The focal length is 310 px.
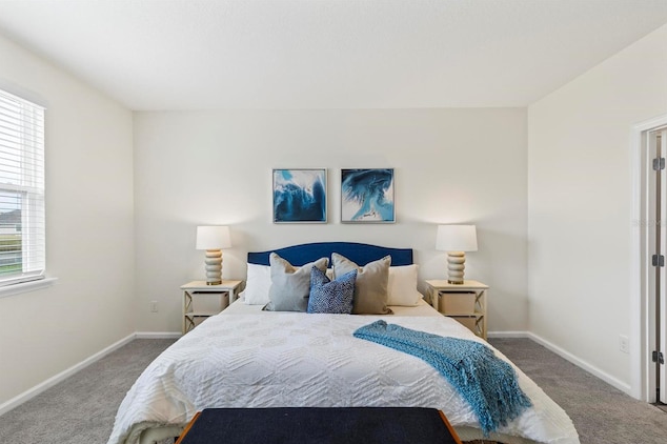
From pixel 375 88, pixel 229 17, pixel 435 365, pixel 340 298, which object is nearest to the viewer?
pixel 435 365

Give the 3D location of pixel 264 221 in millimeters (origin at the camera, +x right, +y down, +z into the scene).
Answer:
(-807, -5, 3680)

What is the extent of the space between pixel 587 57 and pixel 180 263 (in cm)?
441

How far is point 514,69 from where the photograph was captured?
8.97 ft

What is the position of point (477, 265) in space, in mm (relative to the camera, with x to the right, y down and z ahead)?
(1676, 510, 3658)

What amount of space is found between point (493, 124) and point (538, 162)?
0.64 meters

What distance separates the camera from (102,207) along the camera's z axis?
3201mm

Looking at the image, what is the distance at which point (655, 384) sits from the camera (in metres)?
2.34

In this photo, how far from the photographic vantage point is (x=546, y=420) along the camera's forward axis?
151 centimetres

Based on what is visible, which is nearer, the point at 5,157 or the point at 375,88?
the point at 5,157

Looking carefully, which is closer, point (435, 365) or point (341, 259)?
point (435, 365)

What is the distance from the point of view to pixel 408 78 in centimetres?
288

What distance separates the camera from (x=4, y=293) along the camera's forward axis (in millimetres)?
2200

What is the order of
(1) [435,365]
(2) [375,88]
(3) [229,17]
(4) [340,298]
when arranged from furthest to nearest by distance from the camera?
(2) [375,88] → (4) [340,298] → (3) [229,17] → (1) [435,365]

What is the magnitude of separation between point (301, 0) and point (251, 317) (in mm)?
2200

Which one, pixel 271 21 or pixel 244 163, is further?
pixel 244 163

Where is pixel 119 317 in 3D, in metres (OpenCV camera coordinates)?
(-2.34, 1.04, 3.43)

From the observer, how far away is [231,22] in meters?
2.07

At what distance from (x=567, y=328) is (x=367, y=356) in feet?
8.19

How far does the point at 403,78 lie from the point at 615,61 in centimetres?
166

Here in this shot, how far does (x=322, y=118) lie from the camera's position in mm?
3643

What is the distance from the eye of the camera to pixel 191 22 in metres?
2.06

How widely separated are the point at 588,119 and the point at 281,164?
302cm
